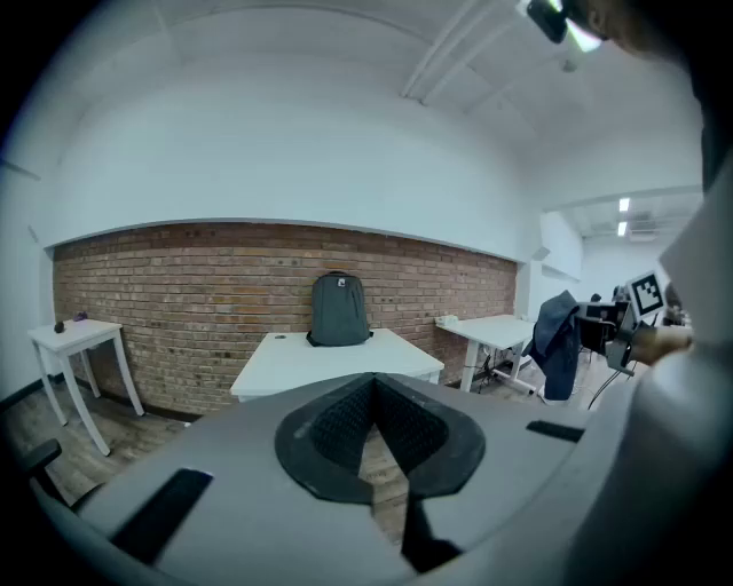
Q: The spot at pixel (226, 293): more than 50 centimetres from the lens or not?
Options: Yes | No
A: Yes
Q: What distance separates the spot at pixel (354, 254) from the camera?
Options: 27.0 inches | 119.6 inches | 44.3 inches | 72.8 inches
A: 44.3 inches
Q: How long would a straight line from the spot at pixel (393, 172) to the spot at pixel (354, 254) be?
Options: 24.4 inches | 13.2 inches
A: 24.4 inches
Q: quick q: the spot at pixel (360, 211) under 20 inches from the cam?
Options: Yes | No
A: No
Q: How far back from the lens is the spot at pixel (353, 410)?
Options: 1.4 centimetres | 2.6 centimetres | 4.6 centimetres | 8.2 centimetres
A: 8.2 centimetres
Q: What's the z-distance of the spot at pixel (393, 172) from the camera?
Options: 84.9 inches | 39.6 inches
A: 39.6 inches
